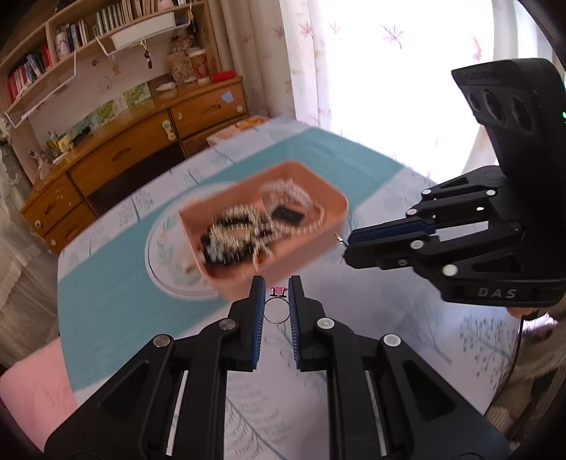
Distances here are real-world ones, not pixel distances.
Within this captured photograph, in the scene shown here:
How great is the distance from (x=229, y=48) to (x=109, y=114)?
799 millimetres

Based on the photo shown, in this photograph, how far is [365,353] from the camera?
0.214 feet

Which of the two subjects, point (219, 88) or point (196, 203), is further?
point (219, 88)

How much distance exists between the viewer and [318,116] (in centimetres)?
61.7

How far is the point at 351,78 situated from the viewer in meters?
0.436

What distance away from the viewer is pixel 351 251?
0.139 m

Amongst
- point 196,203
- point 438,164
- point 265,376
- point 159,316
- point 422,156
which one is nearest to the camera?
point 265,376

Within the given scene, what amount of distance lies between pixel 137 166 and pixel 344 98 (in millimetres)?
813

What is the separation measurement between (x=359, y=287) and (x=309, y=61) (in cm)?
65.5

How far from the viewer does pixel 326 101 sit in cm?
55.3

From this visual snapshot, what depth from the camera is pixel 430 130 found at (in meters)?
0.352

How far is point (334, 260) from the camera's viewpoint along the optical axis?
239mm

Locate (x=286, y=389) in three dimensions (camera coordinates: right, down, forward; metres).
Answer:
(0.008, 0.150, 0.153)

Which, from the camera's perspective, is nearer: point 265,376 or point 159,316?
point 265,376

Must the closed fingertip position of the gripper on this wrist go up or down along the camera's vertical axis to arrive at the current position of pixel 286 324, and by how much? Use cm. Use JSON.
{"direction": "down", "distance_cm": 6.5}

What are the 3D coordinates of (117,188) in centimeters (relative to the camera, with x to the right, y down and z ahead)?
(-69.5, -14.6, 75.1)

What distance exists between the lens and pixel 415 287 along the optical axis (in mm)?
198

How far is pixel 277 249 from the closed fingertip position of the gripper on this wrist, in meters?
0.126

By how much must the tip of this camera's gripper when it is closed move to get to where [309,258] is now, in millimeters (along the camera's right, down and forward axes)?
(34, 4, 101)

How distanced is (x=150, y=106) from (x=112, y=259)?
0.775m

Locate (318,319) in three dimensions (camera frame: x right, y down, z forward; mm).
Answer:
(16, 39, 79)

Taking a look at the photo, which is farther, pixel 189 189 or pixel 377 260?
pixel 189 189

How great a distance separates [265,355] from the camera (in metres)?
0.178

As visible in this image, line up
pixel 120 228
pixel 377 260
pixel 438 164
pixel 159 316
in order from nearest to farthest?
pixel 377 260, pixel 159 316, pixel 120 228, pixel 438 164

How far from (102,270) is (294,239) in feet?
1.020

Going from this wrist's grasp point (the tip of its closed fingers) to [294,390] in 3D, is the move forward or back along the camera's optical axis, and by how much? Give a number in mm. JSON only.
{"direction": "forward", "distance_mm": 21}

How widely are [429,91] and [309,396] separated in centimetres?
52.8
